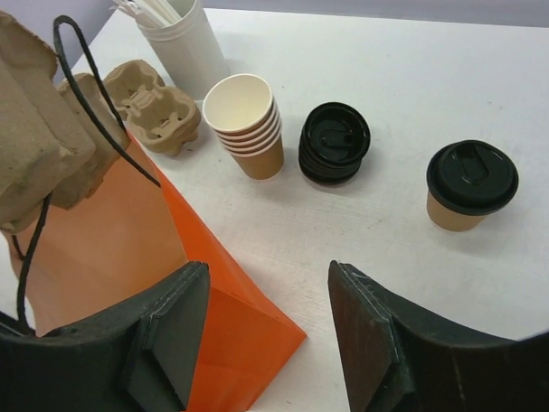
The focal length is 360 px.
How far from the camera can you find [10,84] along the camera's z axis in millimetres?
124

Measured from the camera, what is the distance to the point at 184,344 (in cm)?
11.1

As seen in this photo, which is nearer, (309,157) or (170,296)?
(170,296)

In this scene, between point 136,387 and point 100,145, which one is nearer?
point 136,387

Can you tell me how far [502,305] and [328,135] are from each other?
287mm

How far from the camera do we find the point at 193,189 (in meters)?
0.56

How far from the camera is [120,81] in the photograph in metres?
0.63

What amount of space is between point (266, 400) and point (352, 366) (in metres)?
0.34

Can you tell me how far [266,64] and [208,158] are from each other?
21.7 centimetres

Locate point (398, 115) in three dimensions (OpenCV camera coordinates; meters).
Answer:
(0.189, -0.138, 0.544)

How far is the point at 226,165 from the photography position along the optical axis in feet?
1.87

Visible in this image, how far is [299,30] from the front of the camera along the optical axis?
67.8cm

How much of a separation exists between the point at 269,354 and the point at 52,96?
29.2 centimetres

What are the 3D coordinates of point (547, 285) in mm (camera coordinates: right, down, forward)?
(307, 90, 400)

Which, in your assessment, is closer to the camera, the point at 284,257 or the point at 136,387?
the point at 136,387

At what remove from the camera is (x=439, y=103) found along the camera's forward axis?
1.765 feet

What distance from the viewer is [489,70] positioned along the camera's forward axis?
54.7 centimetres
